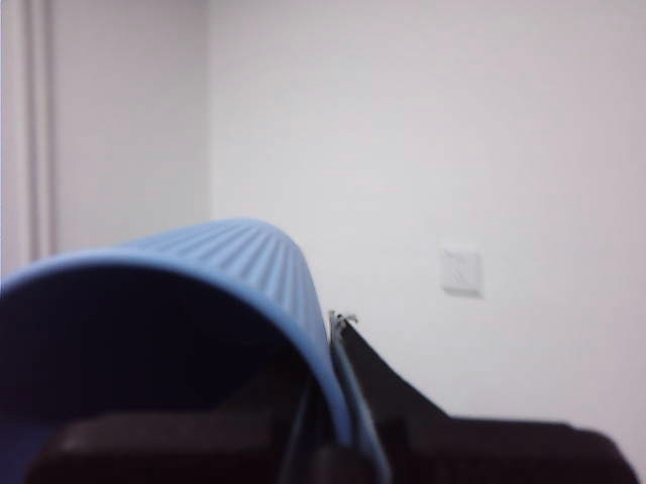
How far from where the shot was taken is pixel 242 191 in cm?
124.1

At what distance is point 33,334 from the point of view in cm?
11.4

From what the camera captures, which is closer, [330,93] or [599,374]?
[599,374]

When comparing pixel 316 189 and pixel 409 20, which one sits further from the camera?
pixel 316 189

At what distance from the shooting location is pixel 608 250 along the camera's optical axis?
0.778 meters

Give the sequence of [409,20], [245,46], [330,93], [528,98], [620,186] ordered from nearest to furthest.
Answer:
[620,186]
[528,98]
[409,20]
[330,93]
[245,46]

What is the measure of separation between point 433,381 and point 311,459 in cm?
101.2

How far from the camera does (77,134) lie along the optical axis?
40.56 inches

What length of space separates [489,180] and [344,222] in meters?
0.350

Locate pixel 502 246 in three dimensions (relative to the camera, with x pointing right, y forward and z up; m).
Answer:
(0.334, 0.890, -0.012)

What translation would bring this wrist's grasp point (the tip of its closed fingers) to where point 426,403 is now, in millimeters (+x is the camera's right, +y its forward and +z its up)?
(17, -38, -1)

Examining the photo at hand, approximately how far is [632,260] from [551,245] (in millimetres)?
126

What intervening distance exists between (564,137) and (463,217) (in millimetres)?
231

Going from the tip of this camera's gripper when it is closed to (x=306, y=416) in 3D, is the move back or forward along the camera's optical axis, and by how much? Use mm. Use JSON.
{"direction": "back", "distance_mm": 34}

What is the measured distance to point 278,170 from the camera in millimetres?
1174

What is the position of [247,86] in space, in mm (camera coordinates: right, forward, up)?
(-218, 1193, 404)

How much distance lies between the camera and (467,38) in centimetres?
89.6

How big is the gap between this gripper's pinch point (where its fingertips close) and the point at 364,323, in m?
1.002

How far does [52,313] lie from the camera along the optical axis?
118 millimetres

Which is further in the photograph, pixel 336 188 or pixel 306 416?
pixel 336 188

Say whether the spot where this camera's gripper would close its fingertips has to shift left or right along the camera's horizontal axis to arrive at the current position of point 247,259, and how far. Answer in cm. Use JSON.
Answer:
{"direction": "left", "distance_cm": 2.1}

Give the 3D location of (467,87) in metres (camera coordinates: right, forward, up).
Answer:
(0.270, 0.903, 0.304)

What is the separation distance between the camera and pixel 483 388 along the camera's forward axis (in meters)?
0.938

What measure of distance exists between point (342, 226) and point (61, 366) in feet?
3.238

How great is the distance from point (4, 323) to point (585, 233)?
2.846 ft

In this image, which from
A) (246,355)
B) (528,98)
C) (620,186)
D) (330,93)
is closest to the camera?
(246,355)

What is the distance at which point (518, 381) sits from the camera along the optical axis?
88.9 cm
